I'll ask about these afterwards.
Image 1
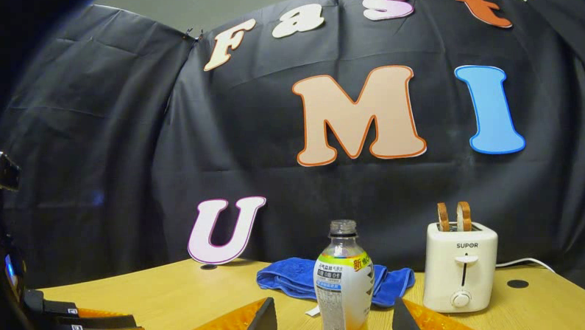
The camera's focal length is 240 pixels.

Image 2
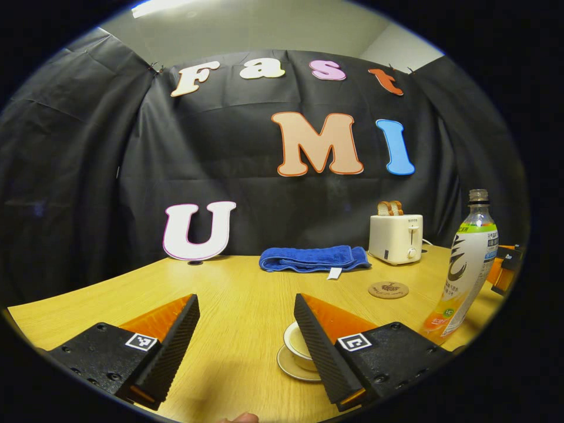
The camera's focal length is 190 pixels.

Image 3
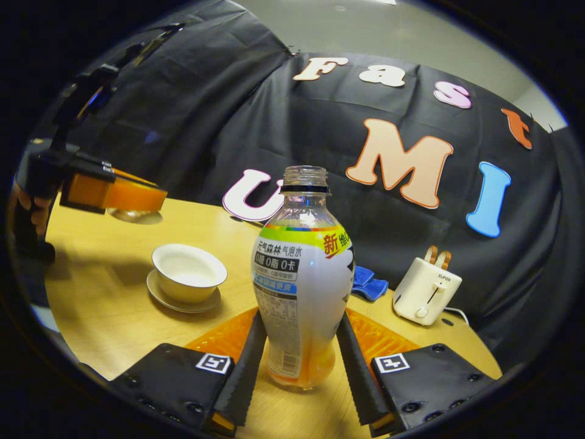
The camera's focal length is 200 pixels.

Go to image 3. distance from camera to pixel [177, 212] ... 56.8 cm
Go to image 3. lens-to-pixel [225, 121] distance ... 89.8 cm
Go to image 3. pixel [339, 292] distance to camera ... 9.7 cm
